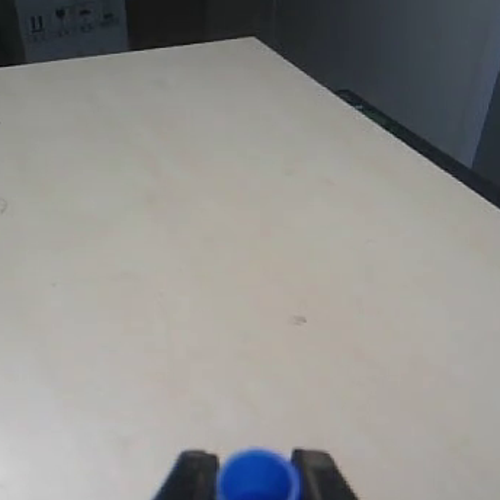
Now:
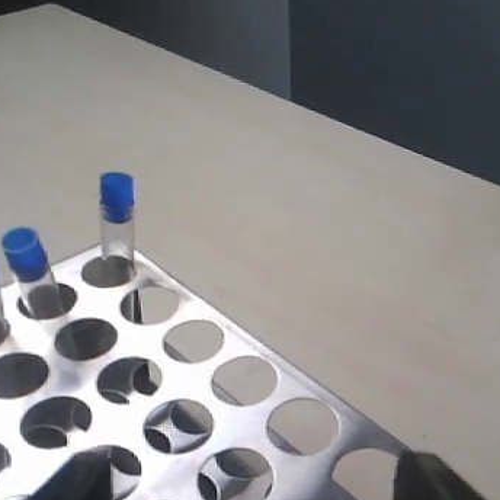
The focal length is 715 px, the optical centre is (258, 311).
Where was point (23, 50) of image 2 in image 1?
[214, 93]
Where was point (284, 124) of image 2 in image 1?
out of view
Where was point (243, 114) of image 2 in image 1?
[467, 233]
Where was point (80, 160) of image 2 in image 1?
[275, 266]
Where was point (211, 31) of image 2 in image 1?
[390, 70]
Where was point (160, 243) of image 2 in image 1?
[373, 420]
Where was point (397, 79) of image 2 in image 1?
out of view
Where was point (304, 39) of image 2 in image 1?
out of view
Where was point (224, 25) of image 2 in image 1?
[408, 68]
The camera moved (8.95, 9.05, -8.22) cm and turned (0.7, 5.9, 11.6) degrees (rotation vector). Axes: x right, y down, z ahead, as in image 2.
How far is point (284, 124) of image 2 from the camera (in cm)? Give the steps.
Match in image 1: out of view, so can't triangulate
Depth ≈ 56.2 cm
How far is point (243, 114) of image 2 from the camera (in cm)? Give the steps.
Match in image 1: (467, 233)
Lens distortion: small
Corrected for the turn = (467, 233) rotated by (-0.7, -5.9, -11.6) degrees = (371, 211)
Shift in x = 371 - 243 = 128 px
Pixels from centre = 371 - 258 = 113 px
Depth = (focal length × move right - pixels from centre × move ahead) / shift = (715 × 8.95 - 113 × (-8.22)) / 128 = (6399.25 - (-928.86)) / 128 = 7328.11 / 128 = 57.3 cm
